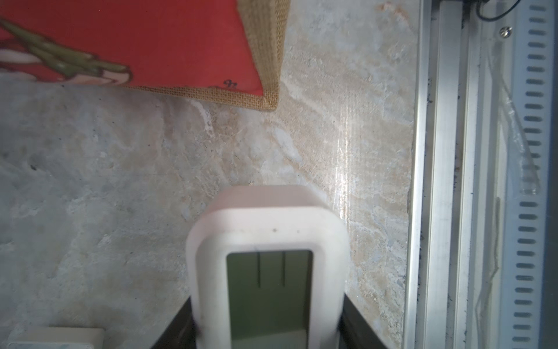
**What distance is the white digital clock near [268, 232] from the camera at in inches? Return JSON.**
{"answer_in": 2.3}

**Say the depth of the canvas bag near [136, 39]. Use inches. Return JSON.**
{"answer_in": 3.1}

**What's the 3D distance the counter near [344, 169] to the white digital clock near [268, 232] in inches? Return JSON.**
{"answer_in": 5.6}

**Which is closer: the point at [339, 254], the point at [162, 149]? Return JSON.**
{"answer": "point at [339, 254]"}

